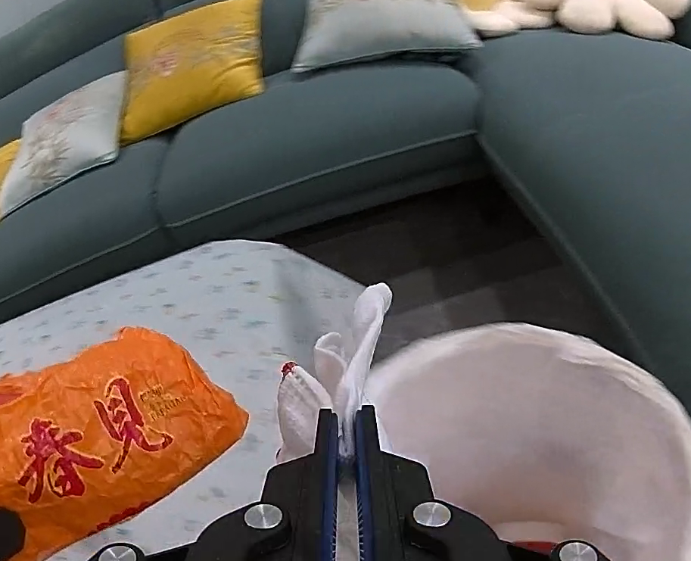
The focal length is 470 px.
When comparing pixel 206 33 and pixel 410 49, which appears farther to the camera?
pixel 206 33

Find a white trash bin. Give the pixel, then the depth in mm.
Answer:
(543, 444), 359 mm

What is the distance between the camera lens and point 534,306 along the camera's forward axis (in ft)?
3.03

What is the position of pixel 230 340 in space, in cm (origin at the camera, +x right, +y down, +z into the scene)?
(-10.4, 5.3, 41.3)

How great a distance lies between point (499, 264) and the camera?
1.04 metres

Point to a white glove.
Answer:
(338, 383)

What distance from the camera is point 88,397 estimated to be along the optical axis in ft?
0.53

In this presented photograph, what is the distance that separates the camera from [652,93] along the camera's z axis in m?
0.65

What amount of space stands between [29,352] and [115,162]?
2.201 ft

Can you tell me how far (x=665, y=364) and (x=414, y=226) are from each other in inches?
33.14

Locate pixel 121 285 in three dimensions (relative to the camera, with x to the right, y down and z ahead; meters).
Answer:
(-0.280, 0.003, 0.540)

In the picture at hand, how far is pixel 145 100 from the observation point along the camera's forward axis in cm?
107.7

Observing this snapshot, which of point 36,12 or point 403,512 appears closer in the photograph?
point 403,512

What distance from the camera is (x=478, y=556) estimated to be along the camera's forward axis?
0.210 feet

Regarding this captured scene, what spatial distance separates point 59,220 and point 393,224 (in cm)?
83.3

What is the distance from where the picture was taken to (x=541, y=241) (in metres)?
1.05

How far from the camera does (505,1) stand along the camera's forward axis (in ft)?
3.77

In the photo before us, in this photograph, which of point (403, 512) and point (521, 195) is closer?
point (403, 512)

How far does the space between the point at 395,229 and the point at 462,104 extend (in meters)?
0.42
